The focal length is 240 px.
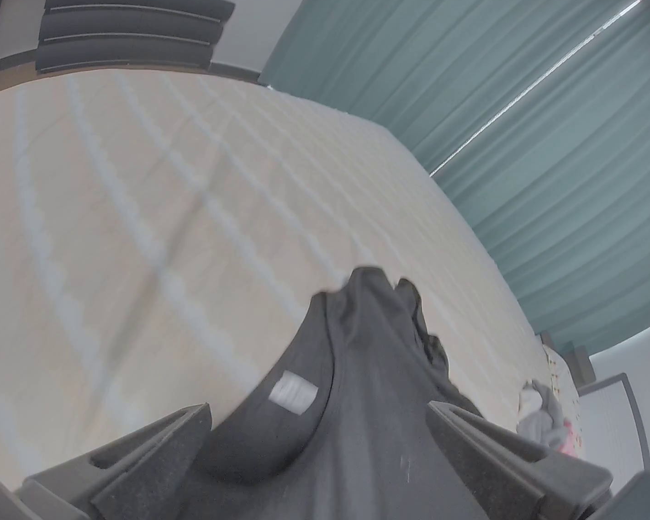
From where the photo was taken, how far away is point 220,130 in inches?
12.00

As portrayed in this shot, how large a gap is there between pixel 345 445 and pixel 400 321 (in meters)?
0.150

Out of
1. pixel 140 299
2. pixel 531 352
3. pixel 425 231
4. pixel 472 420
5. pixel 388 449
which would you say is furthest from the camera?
pixel 531 352

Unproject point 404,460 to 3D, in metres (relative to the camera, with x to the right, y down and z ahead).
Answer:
(0.079, 0.191, 0.174)

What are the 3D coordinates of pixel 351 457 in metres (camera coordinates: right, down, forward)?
(0.023, 0.158, 0.151)

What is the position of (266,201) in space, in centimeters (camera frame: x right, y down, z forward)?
(-6.8, -6.9, 27.1)

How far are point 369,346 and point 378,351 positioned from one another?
0.013 meters

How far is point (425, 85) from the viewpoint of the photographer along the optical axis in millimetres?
1201

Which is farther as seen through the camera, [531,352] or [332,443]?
[531,352]

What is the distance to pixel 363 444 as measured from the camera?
6.42 inches

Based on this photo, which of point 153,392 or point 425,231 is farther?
point 425,231

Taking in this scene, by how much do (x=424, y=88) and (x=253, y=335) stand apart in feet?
5.391

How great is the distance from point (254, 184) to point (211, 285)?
0.492 feet

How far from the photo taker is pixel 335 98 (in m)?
1.533

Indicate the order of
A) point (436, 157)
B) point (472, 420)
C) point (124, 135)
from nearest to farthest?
point (472, 420), point (124, 135), point (436, 157)

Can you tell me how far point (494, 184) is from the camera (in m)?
1.193

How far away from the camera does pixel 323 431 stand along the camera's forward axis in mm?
153

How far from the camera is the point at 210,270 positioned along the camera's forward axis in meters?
0.183

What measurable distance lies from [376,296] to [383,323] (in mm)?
31

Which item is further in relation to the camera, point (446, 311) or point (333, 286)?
point (446, 311)

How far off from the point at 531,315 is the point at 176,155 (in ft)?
6.399

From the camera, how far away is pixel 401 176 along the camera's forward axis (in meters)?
0.715

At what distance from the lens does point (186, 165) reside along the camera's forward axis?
0.229m
